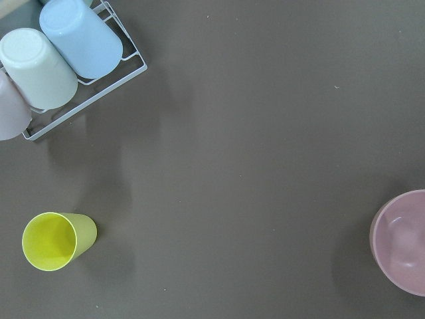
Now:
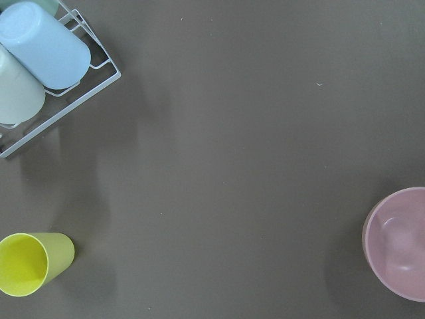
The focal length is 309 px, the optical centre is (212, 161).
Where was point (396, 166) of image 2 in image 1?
[406, 169]
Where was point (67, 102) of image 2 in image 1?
[95, 90]
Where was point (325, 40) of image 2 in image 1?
[345, 44]
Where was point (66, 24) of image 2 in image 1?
[99, 14]
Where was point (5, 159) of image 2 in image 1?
[34, 142]
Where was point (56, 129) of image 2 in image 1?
[83, 116]
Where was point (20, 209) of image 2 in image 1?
[46, 190]
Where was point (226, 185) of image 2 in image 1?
[243, 178]
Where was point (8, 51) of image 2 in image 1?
[49, 41]
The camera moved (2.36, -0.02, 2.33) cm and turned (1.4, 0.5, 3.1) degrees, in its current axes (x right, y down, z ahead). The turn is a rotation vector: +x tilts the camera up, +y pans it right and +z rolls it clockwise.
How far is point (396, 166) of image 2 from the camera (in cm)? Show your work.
Same point in image 1: (406, 169)
Lens distortion: small
With the camera's turn undone = (406, 169) rotated by (-1.4, -0.5, -3.1) degrees = (403, 166)
Parallax in x = 403 - 396 = 7 px, too small to triangulate
Depth ≈ 42.6 cm
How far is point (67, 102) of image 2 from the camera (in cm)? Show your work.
Same point in image 1: (95, 90)
Lens distortion: small
With the camera's turn undone = (95, 90) rotated by (-1.4, -0.5, -3.1) degrees = (89, 104)
Parallax in x = 89 - 67 = 22 px
Pixels from centre = 89 - 212 = -123 px
Depth = (focal length * move right - pixels from centre * move ahead) / parallax = (309 * 2.36 - (-123) * 2.33) / 22 = (729.24 - (-286.59)) / 22 = 1015.83 / 22 = 46.2 cm
